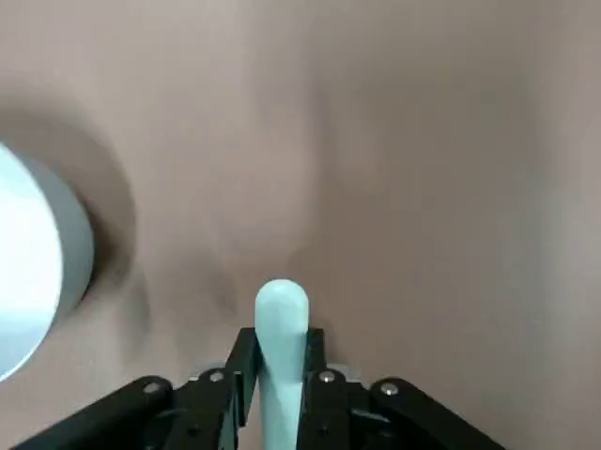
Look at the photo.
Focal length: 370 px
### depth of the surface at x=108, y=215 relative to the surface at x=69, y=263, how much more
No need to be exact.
4 cm

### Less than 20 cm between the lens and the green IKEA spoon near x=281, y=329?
yes

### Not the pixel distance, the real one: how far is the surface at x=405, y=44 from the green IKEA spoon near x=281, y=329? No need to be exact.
16 cm

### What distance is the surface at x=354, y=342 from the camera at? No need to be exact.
20 cm

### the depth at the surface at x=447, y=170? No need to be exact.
19 cm

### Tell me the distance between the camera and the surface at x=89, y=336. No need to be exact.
20 cm

